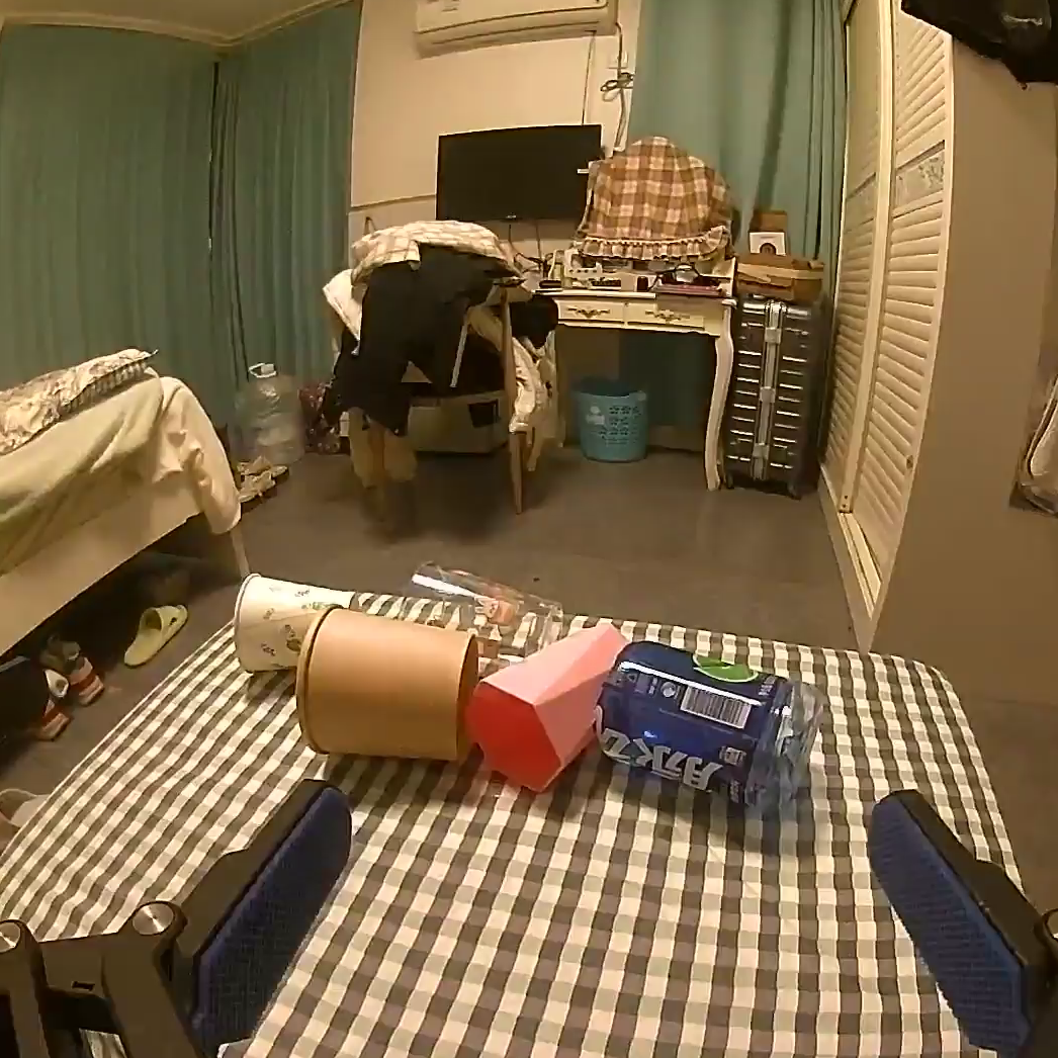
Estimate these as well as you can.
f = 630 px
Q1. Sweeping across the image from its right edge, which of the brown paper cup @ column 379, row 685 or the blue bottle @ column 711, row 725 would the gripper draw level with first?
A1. the blue bottle

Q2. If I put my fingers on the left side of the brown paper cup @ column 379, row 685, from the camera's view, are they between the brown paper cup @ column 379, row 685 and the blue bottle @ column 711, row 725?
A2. no

